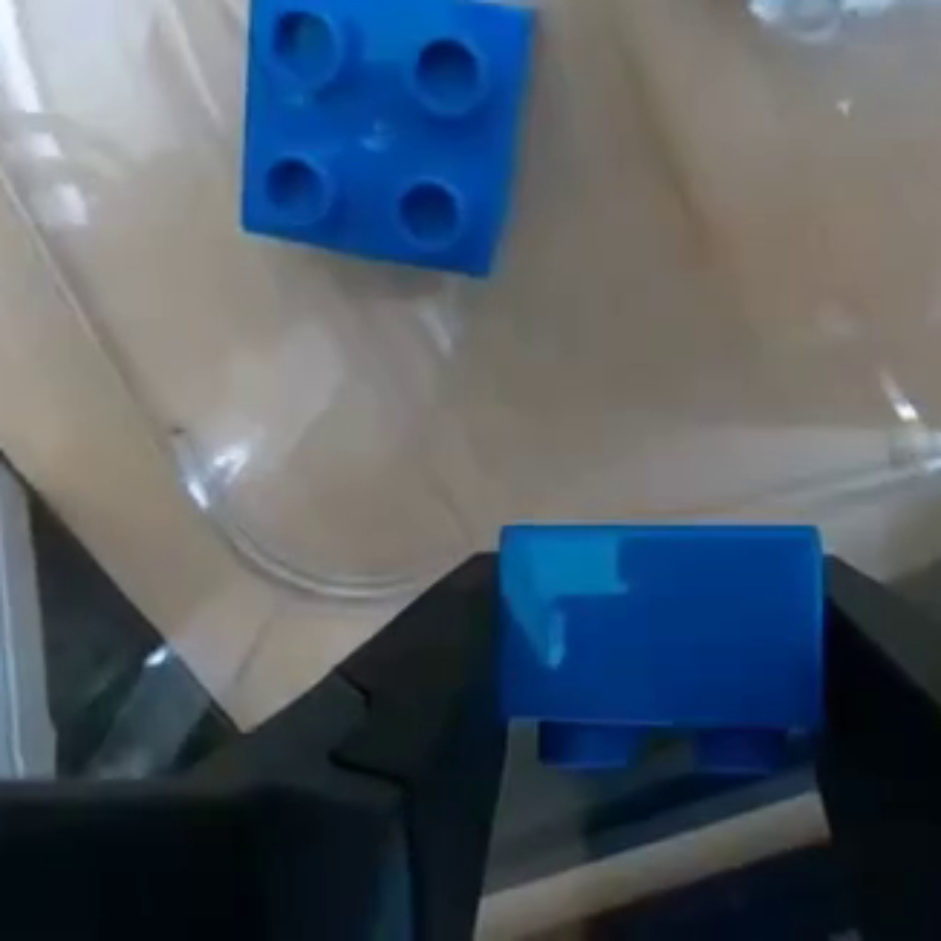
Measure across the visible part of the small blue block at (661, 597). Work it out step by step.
Actual size ≈ 1.9 cm
Edges: (661, 526), (661, 725)
Size in pixels = 725 - 526 = 199 px
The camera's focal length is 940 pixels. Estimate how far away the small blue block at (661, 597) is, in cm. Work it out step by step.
Distance = focal length · actual size / size in pixels = 940 · 1.9 / 199 = 9.0 cm
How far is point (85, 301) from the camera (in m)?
0.14
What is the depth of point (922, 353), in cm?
14.1
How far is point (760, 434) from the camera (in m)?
0.15
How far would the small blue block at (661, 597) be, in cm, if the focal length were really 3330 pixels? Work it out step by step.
Distance = focal length · actual size / size in pixels = 3330 · 1.9 / 199 = 31.8 cm
